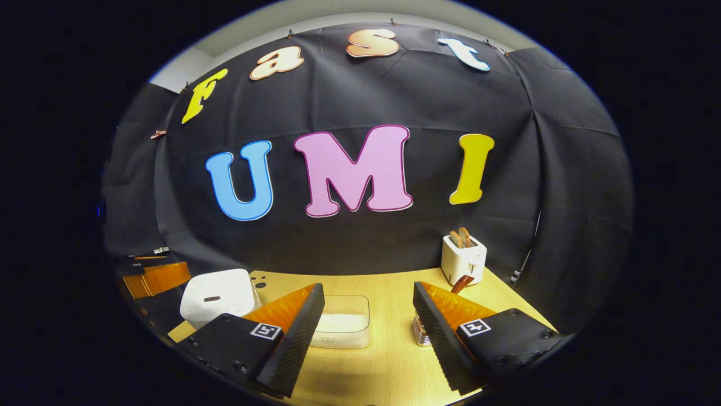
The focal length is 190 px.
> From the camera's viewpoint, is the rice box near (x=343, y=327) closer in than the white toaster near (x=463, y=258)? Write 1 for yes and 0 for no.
1
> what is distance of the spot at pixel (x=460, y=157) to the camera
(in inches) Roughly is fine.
21 inches from the camera.
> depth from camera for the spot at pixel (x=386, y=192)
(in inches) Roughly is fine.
Looks like 22 inches.
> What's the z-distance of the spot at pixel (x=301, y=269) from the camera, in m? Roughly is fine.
The spot at pixel (x=301, y=269) sits about 0.73 metres away.
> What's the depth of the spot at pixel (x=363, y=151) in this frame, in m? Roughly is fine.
I'd estimate 0.52 metres.
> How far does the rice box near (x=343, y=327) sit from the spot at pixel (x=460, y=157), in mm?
Just about 713 millimetres.
